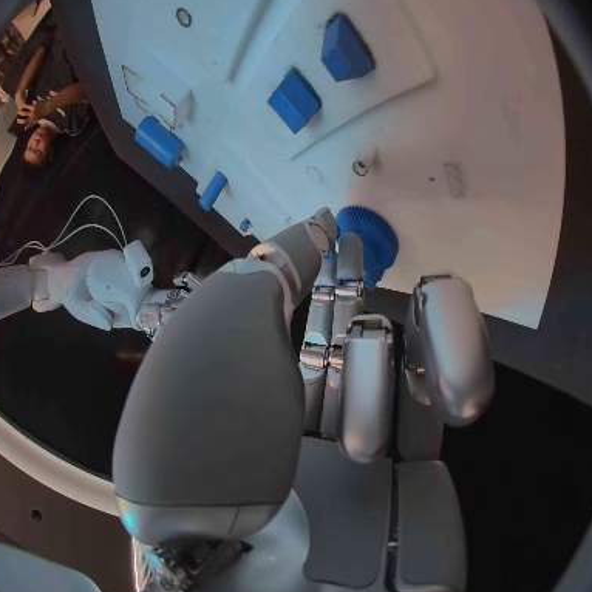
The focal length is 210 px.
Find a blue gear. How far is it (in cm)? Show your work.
Pixel: (381, 243)
Edges: (351, 206), (386, 269)
Size in the image = sqrt((386 - 351)^2 + (269 - 206)^2) = 72 px
True size ≈ 5.0 cm
Distance from the camera = focal length * true size / size in the image = 210 * 5.0 / 72 = 14.6 cm
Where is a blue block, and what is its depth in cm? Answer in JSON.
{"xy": [296, 102], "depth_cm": 8.5}
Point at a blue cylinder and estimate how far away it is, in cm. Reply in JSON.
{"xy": [164, 146], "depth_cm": 20.4}
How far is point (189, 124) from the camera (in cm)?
17.9
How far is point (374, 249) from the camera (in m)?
0.15
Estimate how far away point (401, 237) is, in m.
0.14
